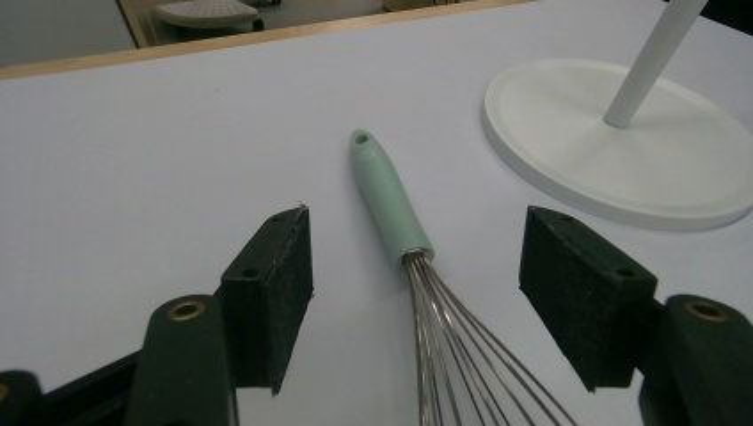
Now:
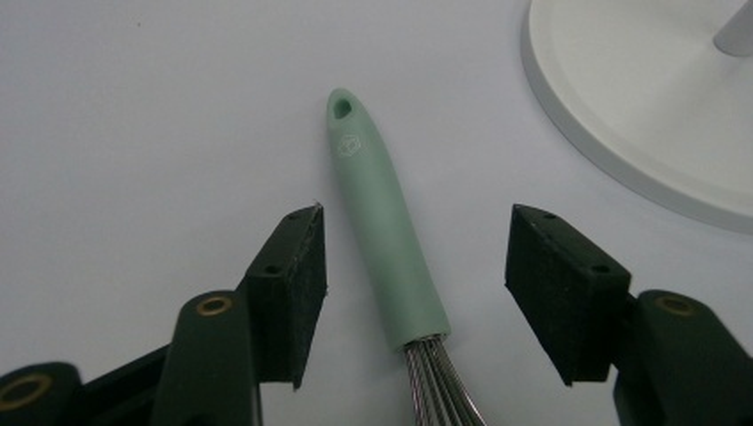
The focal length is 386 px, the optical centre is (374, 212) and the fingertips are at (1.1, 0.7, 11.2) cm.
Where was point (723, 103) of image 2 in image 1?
[611, 151]
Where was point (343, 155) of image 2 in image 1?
[362, 160]
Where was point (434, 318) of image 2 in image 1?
[421, 238]
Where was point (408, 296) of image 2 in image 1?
[404, 226]
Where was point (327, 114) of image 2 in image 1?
[350, 144]
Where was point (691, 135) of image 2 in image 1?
[592, 167]
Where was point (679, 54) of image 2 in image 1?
[580, 124]
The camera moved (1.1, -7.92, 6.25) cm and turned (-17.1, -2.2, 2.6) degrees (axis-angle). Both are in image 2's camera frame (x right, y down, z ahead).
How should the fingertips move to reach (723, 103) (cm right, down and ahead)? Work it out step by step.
Match in image 1: (611, 151)
Lens distortion: small
With the camera's turn undone = (611, 151) rotated by (17.1, 2.2, -2.6) degrees = (653, 6)
Shift in y = 6 − 103 = -97 px
Pixels from centre = 6 − 212 = -206 px
Depth = (focal length × move down − pixels from centre × move ahead) ÷ shift = (386 × (-7.92) − (-206) × 6.25) ÷ (-97) = (-3057.12 − (-1287.5)) ÷ (-97) = -1769.62 ÷ (-97) = 18.2 cm
Right of the camera ≈ 16.6 cm
Down from the camera ≈ -5.2 cm
From the fingertips = (right, down, depth) − fingertips = (16.6, -5.2, 18.2) − (1.1, 0.7, 11.2) = (15.5, -5.9, 7.0) cm
Would the fingertips close on that exact spot? no
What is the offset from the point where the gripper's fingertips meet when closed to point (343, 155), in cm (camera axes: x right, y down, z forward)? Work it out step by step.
Match in image 1: (362, 160)
Lens distortion: small
With the camera's turn undone = (362, 160) rotated by (17.1, 2.2, -2.6) degrees = (371, 34)
Shift in y = 34 − 155 = -121 px
Pixels from centre = 34 − 212 = -178 px
Depth = (focal length × move down − pixels from centre × move ahead) ÷ shift = (386 × (-7.92) − (-178) × 6.25) ÷ (-121) = (-3057.12 − (-1112.5)) ÷ (-121) = -1944.62 ÷ (-121) = 16.1 cm
Right of the camera = (x − centre x) × depth ÷ focal length = (343 − 374) × 16.1 ÷ 386 = -1.3 cm
Down from the camera = (y − centre y) × depth ÷ focal length = (155 − 212) × 16.1 ÷ 386 = -2.4 cm
From the fingertips = (right, down, depth) − fingertips = (-1.3, -2.4, 16.1) − (1.1, 0.7, 11.2) = (-2.4, -3.1, 4.9) cm
Would the fingertips close on that exact spot? no
